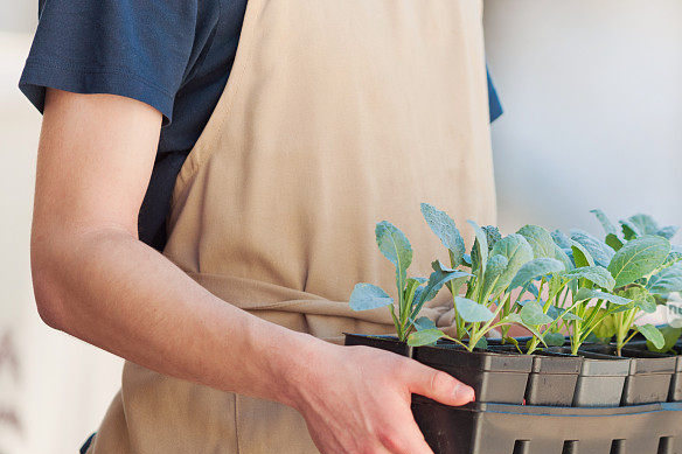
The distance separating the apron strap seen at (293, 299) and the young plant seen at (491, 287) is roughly 0.210 m.
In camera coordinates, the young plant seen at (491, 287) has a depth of 0.976 m.
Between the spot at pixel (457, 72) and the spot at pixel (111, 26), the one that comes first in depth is the spot at pixel (111, 26).
